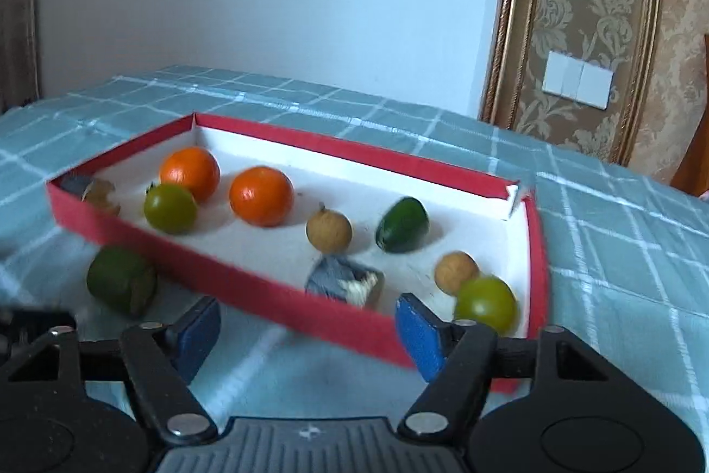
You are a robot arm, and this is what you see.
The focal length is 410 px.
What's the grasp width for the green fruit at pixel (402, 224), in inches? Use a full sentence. In reality, the green fruit at pixel (402, 224) is 1.2 inches wide.
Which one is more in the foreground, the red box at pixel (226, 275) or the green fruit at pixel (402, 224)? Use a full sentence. Weighing the red box at pixel (226, 275) against the green fruit at pixel (402, 224) for camera distance, the nearer is the red box.
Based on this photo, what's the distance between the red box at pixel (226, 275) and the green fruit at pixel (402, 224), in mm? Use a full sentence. Between the red box at pixel (226, 275) and the green fruit at pixel (402, 224), the distance is 119 millimeters.
